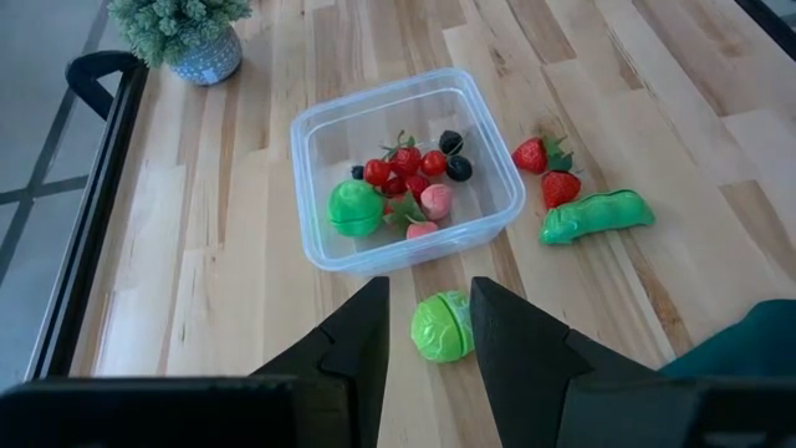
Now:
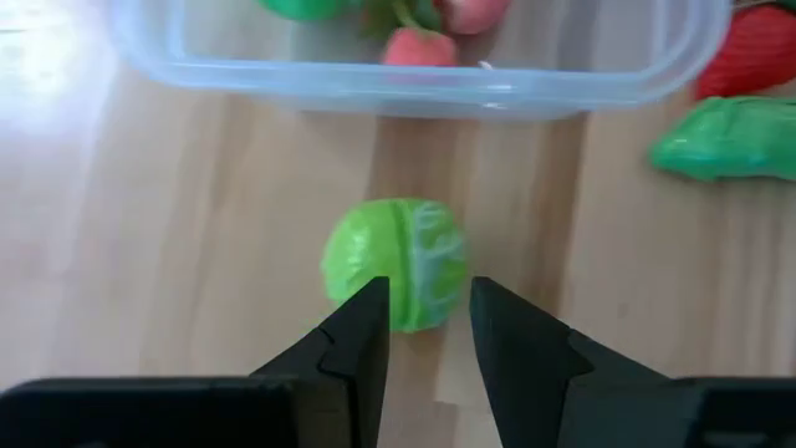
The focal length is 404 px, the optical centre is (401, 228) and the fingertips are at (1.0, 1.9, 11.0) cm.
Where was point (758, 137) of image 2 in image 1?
[572, 218]
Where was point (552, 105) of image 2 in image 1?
[485, 229]
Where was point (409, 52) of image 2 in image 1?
[418, 232]
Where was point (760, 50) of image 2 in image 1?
[556, 188]
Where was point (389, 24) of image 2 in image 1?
[405, 224]
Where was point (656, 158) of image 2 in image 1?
[543, 241]
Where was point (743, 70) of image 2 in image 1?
[555, 196]
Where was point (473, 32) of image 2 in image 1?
[441, 217]
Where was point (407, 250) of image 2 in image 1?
[450, 309]
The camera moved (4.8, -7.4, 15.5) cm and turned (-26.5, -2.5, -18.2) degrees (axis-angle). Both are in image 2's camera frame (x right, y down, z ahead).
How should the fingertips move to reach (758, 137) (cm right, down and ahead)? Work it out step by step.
In image 1: (572, 218)
Lens distortion: small
With the camera's turn undone = (572, 218) rotated by (26.5, 2.5, 18.2) degrees = (636, 83)
Parallax in x = 636 − 758 = -122 px
Pixels from centre = 636 − 401 = 235 px
Depth = (focal length × move right − pixels from centre × move ahead) / parallax = (404 × 4.8 − 235 × 15.5) / (-122) = (1939.2 − 3642.5) / (-122) = -1703.3 / (-122) = 14.0 cm
Right of the camera = (x − centre x) × depth / focal length = (758 − 401) × 14.0 / 404 = 12.4 cm
Down from the camera = (y − centre y) × depth / focal length = (137 − 228) × 14.0 / 404 = -3.2 cm
Offset = (right, down, depth) − fingertips = (12.4, -3.2, 14.0) − (1.0, 1.9, 11.0) = (11.4, -5.1, 3.0) cm
Between the fingers? no
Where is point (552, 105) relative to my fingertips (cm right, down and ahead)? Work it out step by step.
In image 1: (485, 229)
Lens distortion: small
With the camera's turn undone = (485, 229) rotated by (26.5, 2.5, 18.2) degrees = (540, 65)
Parallax in y = 65 − 105 = -40 px
Pixels from centre = 65 − 228 = -163 px
Depth = (focal length × move down − pixels from centre × move ahead) / parallax = (404 × (-7.4) − (-163) × 15.5) / (-40) = (-2989.6 − (-2526.5)) / (-40) = -463.1 / (-40) = 11.6 cm
Right of the camera = (x − centre x) × depth / focal length = (552 − 401) × 11.6 / 404 = 4.3 cm
Down from the camera = (y − centre y) × depth / focal length = (105 − 228) × 11.6 / 404 = -3.5 cm
Offset = (right, down, depth) − fingertips = (4.3, -3.5, 11.6) − (1.0, 1.9, 11.0) = (3.3, -5.4, 0.6) cm
Between the fingers? no
